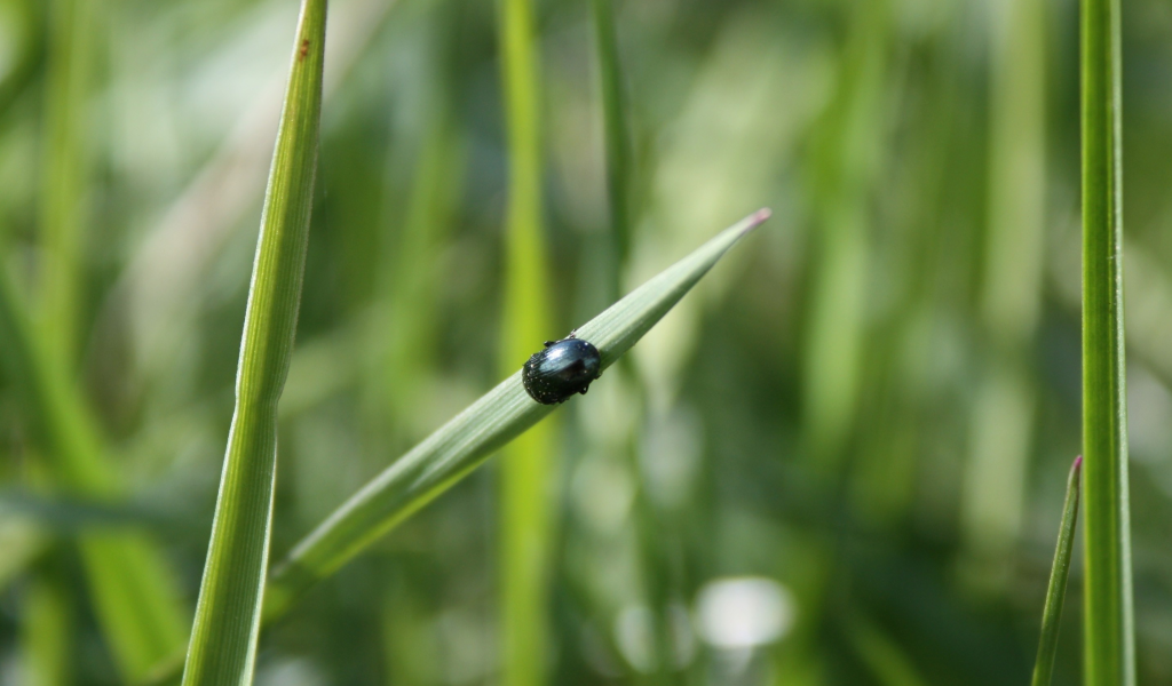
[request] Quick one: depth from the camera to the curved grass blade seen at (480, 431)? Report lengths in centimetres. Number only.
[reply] 6.1
